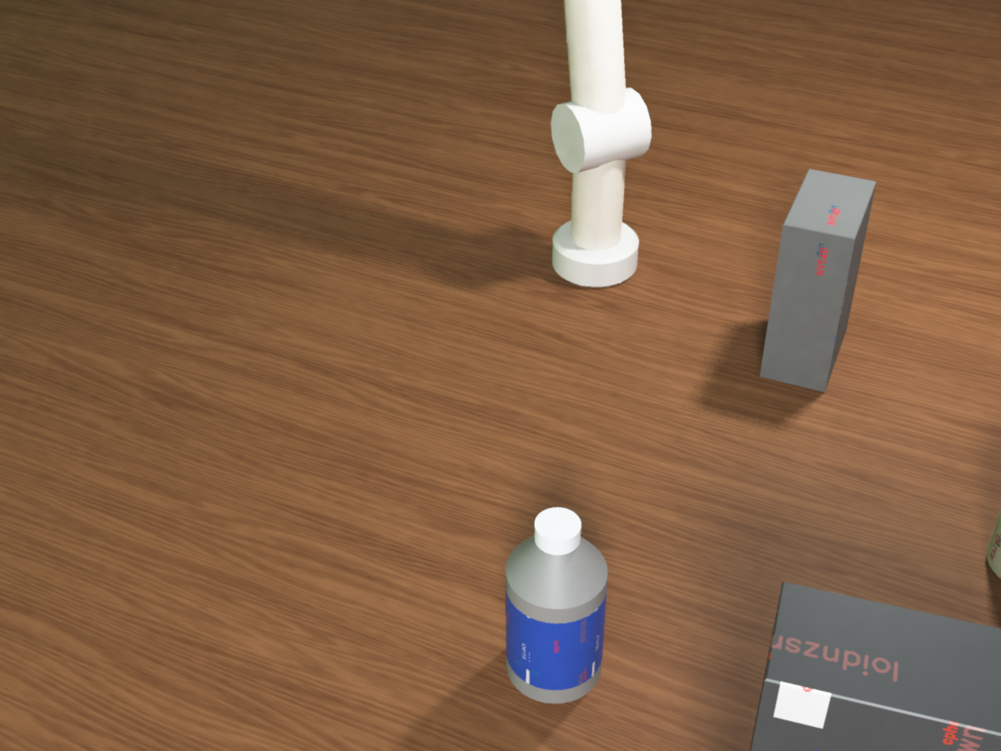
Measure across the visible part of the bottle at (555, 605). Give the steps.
Actual span ≈ 6.6 cm
Edges: (505, 605), (605, 605)
Apparent span = 605 - 505 = 100 px
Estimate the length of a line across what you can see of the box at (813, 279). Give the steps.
Actual span ≈ 19.0 cm
Edges: (793, 384), (835, 174)
Apparent span = sqrt((835 - 793)^2 + (384 - 174)^2) = 214 px
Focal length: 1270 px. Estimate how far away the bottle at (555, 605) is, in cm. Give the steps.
Distance from the camera = focal length * actual span / apparent span = 1270 * 6.6 / 100 = 83.8 cm
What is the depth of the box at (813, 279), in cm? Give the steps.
Distance from the camera = focal length * actual span / apparent span = 1270 * 19.0 / 214 = 112.8 cm
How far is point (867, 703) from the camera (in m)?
0.531
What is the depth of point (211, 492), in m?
1.046
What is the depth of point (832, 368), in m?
1.151
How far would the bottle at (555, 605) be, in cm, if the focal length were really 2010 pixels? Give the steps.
Distance from the camera = focal length * actual span / apparent span = 2010 * 6.6 / 100 = 132.7 cm
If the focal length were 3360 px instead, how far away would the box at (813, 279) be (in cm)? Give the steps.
Distance from the camera = focal length * actual span / apparent span = 3360 * 19.0 / 214 = 298.3 cm
